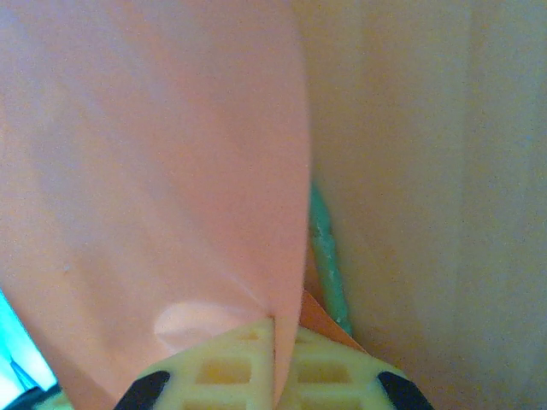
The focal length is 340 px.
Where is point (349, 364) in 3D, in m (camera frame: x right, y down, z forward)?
(0.016, 0.032, 0.068)

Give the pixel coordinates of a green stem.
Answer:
[329, 266]

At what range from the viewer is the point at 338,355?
0.233ft

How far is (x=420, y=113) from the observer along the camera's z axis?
0.184ft

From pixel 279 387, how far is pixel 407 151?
1.88 inches

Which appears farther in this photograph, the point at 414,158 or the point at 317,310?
the point at 317,310

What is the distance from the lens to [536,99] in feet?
0.15

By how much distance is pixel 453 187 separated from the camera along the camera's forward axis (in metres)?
0.06

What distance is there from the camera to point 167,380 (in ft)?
0.20

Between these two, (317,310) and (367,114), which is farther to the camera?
(317,310)

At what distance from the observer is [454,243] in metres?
0.06

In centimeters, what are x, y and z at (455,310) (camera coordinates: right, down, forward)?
(3.7, 2.1, 6.7)

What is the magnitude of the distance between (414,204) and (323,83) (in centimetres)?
2.9

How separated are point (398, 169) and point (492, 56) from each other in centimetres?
2.2

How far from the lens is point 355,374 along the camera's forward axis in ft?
0.21

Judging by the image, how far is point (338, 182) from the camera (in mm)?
69
